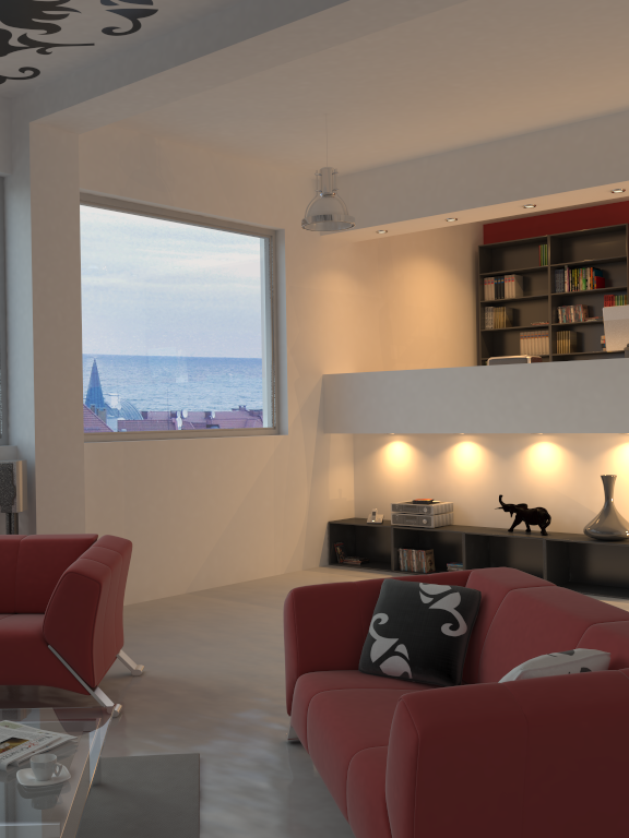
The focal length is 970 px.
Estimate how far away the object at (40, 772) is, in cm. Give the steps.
Edge pixels: (17, 780), (69, 772)
Real size ≈ 15.9 cm
Apparent size = √((69 - 17)² + (780 - 772)²) = 53 px
Distance from the camera = focal length × real size / apparent size = 970 × 15.9 / 53 = 291.0 cm
